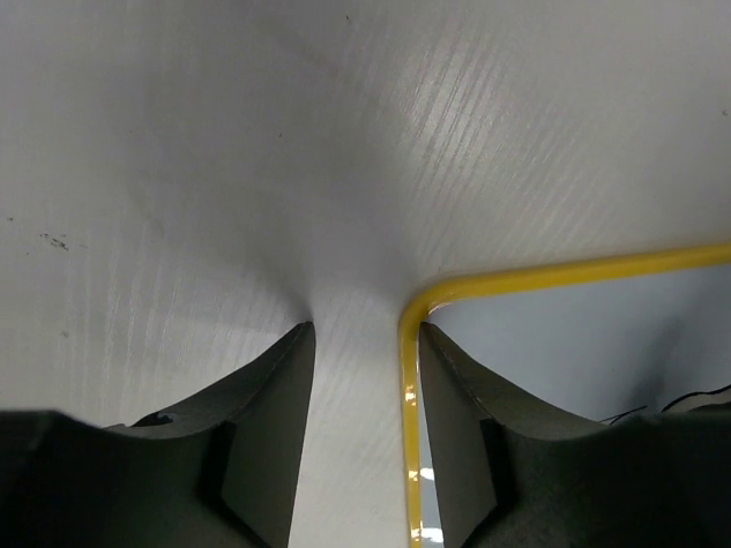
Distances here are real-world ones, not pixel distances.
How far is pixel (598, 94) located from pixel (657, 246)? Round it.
2 in.
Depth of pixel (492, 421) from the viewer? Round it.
3 in.
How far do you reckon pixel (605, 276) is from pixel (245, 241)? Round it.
5 in.
